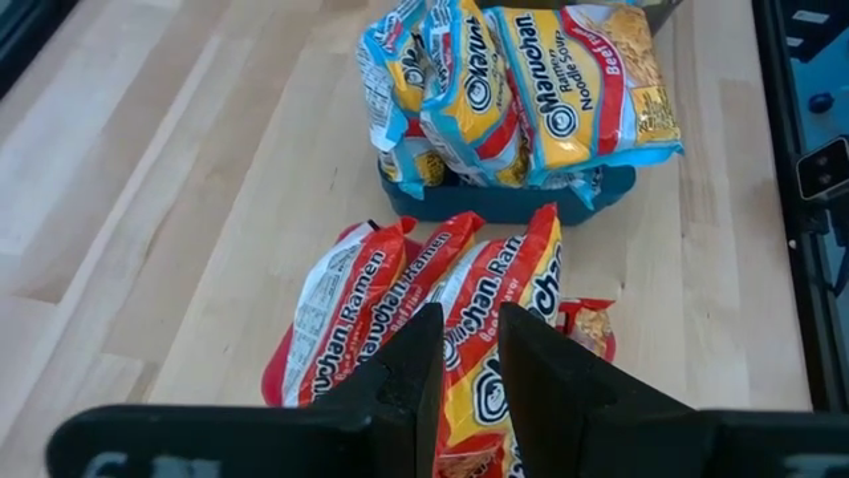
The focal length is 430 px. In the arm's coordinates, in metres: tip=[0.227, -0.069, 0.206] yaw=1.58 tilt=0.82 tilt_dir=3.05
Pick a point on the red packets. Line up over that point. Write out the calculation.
Red packets: pixel (397, 299)
Where the gripper would land: (413, 407)
Offset right in the picture ≈ -0.017 m
Offset up in the picture ≈ 0.041 m
Picture right, in the arm's axes = (cos(yaw), sin(yaw)) = (cos(1.58), sin(1.58)) = (-0.009, 1.000)
Picture up, in the arm's axes = (-sin(yaw), cos(yaw)) = (-1.000, -0.009)
Move = offset right × picture right + offset up × picture up = -0.017 × (-0.009, 1.000) + 0.041 × (-1.000, -0.009) = (-0.041, -0.017) m
New position = tip + move = (0.227, -0.069) + (-0.041, -0.017) = (0.186, -0.086) m
Distance to move = √((-0.041)² + (-0.017)²) = 0.044 m
Already lined up (within 0.02 m)? 0.044 ≥ 0.02, so no
